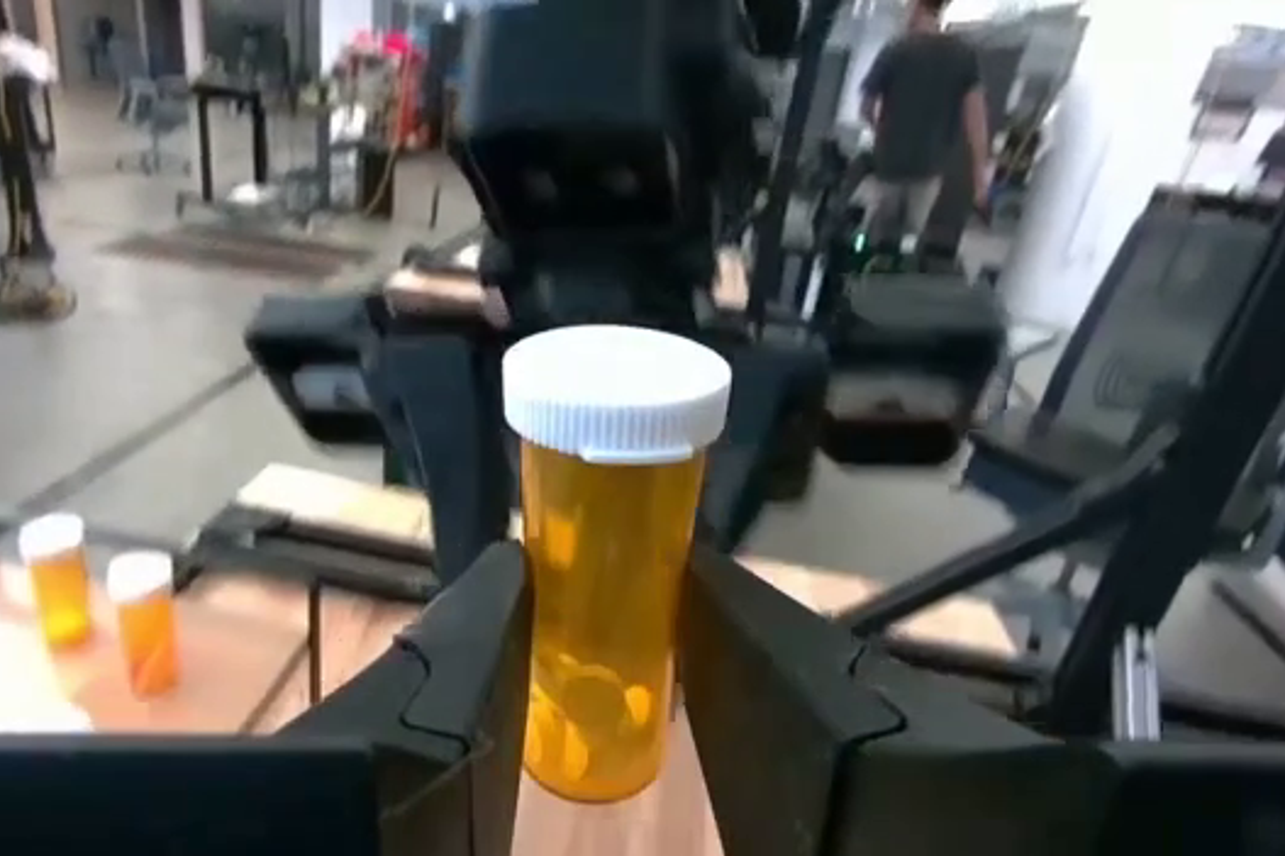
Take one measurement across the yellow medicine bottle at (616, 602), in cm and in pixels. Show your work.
True size ≈ 6.4 cm
Edge pixels: (616, 328), (616, 798)
Size in the image = 798 − 328 = 470 px
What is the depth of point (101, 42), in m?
5.125
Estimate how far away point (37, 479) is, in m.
2.336
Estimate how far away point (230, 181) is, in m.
5.685
